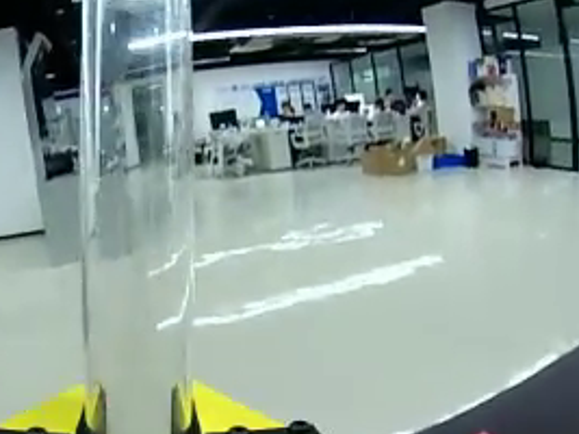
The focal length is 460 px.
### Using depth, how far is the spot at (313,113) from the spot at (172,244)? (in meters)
5.691 m

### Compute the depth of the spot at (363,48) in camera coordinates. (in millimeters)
Maybe 5807 mm.

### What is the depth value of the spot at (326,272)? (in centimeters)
I'd estimate 303.5 cm.

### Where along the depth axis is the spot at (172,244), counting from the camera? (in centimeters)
The spot at (172,244) sits about 9.1 cm away.

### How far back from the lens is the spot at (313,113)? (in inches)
221.6 in from the camera.

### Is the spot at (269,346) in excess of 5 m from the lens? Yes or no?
No

